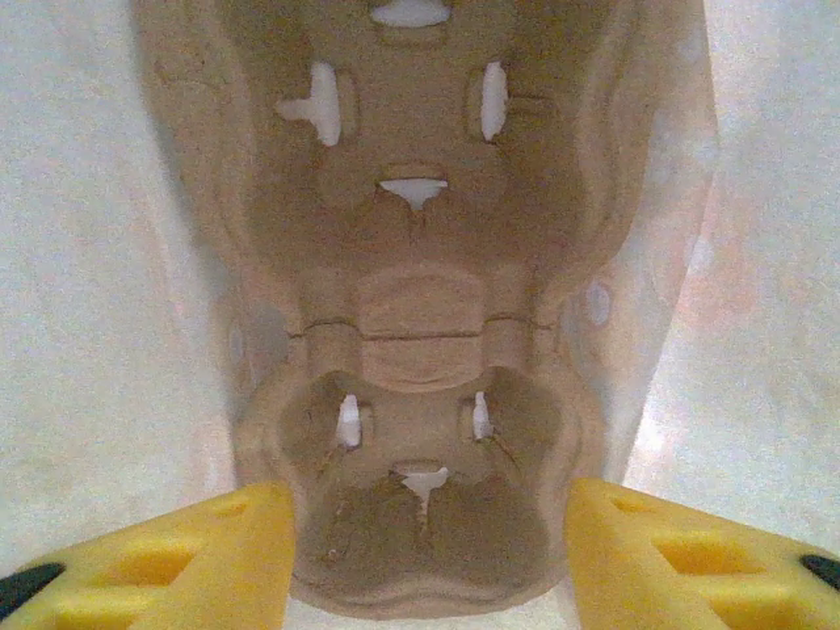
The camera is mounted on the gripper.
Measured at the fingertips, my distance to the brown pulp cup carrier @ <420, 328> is 5 centimeters.
